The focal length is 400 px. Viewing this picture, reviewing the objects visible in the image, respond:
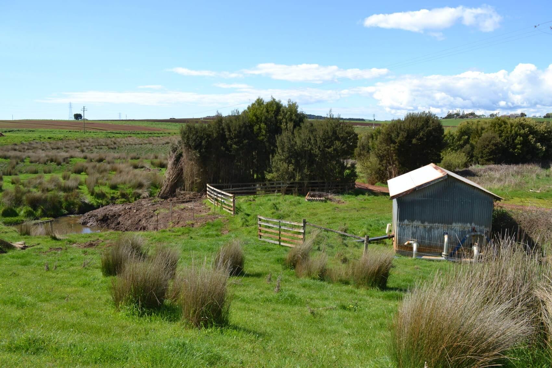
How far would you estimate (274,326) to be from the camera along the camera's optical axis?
7208mm

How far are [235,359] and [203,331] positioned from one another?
1156 millimetres

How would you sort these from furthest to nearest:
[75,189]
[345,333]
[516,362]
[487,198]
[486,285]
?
1. [75,189]
2. [487,198]
3. [345,333]
4. [486,285]
5. [516,362]

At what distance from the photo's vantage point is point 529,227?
18.1 meters

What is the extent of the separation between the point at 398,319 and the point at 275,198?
915 inches

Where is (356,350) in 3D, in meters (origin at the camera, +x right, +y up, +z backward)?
(1.19, -2.44, -5.93)

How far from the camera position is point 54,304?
7784 mm

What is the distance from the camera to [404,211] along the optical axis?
18.2 m

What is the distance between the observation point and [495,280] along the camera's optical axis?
547cm

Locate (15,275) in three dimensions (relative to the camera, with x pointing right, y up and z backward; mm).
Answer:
(-7029, -2457, -10920)

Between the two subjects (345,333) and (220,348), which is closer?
(220,348)

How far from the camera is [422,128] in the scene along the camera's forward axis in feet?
110

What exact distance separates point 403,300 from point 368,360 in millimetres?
1109

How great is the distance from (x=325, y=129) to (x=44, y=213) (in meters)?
20.1

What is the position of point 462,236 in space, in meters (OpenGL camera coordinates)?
(8.19, -2.31, -17.79)

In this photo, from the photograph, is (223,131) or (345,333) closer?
(345,333)

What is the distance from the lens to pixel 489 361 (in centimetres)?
445

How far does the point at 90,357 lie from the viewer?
487 cm

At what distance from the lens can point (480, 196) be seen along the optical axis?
17613 millimetres

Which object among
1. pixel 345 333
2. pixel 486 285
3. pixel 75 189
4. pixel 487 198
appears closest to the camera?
pixel 486 285

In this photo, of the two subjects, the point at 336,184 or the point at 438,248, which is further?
the point at 336,184

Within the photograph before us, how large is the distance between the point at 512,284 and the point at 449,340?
5.66 ft

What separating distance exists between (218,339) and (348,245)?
11950 millimetres
